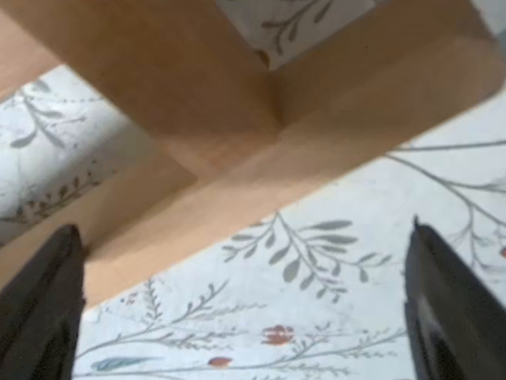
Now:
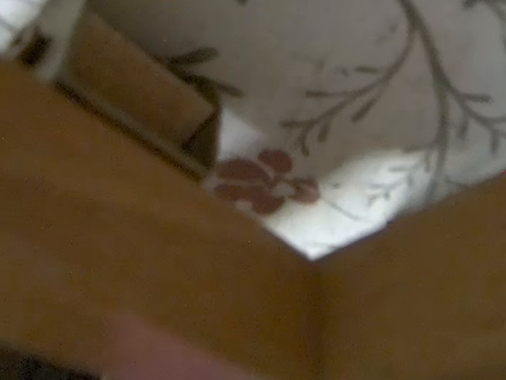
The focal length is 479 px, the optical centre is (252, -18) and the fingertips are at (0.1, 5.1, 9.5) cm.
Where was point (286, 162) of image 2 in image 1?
[265, 58]
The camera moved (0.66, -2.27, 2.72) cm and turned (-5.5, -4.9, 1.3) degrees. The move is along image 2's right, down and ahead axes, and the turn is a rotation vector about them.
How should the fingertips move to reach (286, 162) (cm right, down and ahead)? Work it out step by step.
In image 1: (265, 58)
Lens distortion: small
With the camera's turn undone = (265, 58) rotated by (5.5, 4.9, -1.3) degrees = (307, 11)
Parallax in y = 11 - 162 = -151 px
Pixels from centre = 11 - (-18) = 29 px
Depth = (focal length × move down - pixels from centre × move ahead) / parallax = (479 × (-2.27) - 29 × 2.72) / (-151) = (-1087.33 - 78.88) / (-151) = -1166.21 / (-151) = 7.7 cm
Right of the camera ≈ 0.6 cm
Down from the camera ≈ 2.7 cm
From the fingertips = (right, down, depth) - fingertips = (0.6, 2.7, 7.7) - (0.1, 5.1, 9.5) = (0.5, -2.4, -1.8) cm
Is that point where the fingertips would close? no
